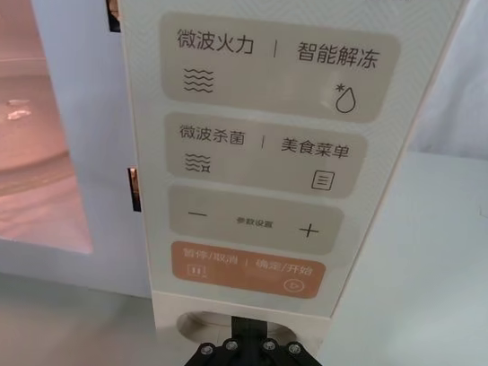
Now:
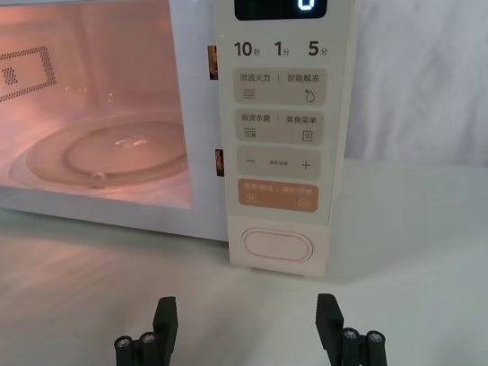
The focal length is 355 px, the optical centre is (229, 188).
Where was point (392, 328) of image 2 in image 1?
out of view
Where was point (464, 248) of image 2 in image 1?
[476, 291]
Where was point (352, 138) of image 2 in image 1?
hidden
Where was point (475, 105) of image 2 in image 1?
[466, 79]
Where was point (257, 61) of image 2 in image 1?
out of view
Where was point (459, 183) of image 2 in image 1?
[449, 182]
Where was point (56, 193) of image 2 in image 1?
out of view
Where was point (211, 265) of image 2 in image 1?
[128, 337]
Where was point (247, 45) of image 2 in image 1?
out of view
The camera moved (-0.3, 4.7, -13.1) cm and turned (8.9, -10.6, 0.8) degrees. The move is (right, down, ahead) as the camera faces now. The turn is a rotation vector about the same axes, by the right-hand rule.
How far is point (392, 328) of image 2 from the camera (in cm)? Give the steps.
In image 1: out of view, so can't triangulate
Depth ≈ 25.8 cm
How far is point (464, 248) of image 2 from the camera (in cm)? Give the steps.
In image 1: (476, 291)
Lens distortion: small
With the camera's turn undone = (476, 291) rotated by (-8.9, 10.6, -0.8) degrees = (615, 374)
Parallax in x = 615 - 464 = 151 px
Pixels from centre = 615 - 229 = 386 px
Depth = (focal length * move right - pixels from centre * move ahead) / parallax = (355 * (-0.3) - 386 * (-13.1)) / 151 = (-106.5 - (-5056.6)) / 151 = 4950.1 / 151 = 32.8 cm
